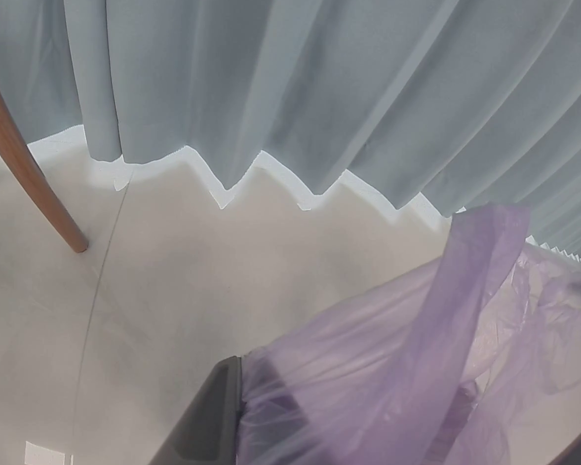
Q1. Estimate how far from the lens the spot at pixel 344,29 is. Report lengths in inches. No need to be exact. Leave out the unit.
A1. 12

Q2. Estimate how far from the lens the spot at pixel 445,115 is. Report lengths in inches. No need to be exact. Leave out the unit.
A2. 17

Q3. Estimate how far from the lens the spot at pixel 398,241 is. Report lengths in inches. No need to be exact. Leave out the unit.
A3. 23

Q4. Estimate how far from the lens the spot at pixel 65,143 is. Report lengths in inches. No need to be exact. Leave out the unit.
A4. 15

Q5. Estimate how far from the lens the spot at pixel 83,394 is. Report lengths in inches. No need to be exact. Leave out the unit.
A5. 9

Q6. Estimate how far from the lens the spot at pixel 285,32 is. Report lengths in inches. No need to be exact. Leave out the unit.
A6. 10

